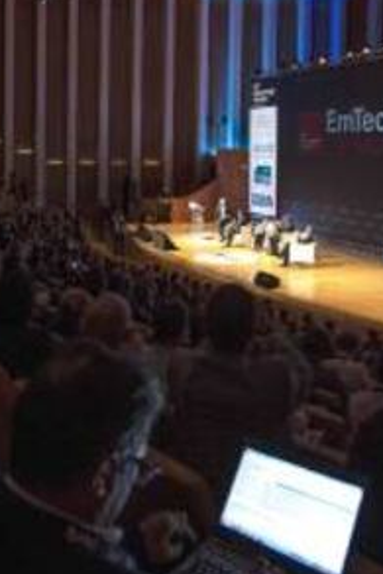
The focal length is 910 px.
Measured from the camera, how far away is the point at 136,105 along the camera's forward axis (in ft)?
68.1

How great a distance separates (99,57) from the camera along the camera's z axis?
20.3m

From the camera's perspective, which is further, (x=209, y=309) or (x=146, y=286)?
(x=146, y=286)

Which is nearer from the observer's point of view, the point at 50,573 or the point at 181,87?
the point at 50,573

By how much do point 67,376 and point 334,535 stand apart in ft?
2.71

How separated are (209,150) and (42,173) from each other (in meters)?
4.27

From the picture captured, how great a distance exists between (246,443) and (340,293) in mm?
8779

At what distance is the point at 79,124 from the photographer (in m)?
20.3

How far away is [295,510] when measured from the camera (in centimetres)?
210

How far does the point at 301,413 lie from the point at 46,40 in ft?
56.9

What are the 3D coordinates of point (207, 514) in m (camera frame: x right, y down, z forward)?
(0.04, 0.62, 2.63)

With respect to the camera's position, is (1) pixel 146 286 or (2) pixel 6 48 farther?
(2) pixel 6 48

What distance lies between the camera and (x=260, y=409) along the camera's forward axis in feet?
9.57

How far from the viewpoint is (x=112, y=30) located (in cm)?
2038

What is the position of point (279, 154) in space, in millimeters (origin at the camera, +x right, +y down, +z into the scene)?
(1676, -2505, 17013)

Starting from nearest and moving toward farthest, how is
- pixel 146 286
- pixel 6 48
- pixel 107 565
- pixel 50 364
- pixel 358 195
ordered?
pixel 107 565, pixel 50 364, pixel 146 286, pixel 358 195, pixel 6 48

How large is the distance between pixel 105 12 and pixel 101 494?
19.8 meters

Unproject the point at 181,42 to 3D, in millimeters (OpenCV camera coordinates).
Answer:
(-236, -5883, 21335)

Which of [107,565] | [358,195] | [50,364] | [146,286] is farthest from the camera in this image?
[358,195]

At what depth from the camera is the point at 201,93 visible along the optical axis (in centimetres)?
2154

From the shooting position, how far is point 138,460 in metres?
1.52

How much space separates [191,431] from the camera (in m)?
3.06

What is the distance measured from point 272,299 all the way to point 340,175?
5053 mm
